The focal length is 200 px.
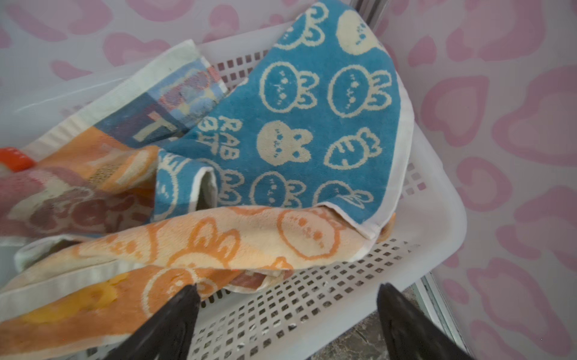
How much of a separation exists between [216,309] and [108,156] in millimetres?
179

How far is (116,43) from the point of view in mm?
226

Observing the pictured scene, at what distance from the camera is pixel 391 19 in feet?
0.864

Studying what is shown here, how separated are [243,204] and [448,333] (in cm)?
32.2

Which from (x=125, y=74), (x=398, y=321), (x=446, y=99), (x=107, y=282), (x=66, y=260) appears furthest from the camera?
(x=446, y=99)

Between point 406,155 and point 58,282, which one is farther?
point 406,155

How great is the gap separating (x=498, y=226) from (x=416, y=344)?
0.777ft

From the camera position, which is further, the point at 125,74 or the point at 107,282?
the point at 125,74

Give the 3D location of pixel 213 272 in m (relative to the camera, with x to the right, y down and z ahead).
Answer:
(-0.075, 0.088, 0.206)

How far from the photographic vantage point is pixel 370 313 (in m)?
0.148

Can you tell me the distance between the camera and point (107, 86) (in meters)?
0.181

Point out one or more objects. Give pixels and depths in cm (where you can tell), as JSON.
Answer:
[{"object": "orange-cream bunny towel", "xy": [249, 240], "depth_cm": 16.3}, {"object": "white mesh basket", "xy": [437, 218]}, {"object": "cream lettered towel", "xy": [149, 124], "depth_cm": 21.5}, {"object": "blue bunny towel", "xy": [312, 124], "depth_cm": 23.5}]

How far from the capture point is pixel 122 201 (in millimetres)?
219

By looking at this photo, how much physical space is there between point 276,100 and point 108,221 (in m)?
0.212

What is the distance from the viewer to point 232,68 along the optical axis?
215mm

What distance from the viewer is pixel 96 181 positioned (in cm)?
17.2

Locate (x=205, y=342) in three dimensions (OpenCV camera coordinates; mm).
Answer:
(-72, 134, 178)

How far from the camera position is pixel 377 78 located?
20.6 centimetres
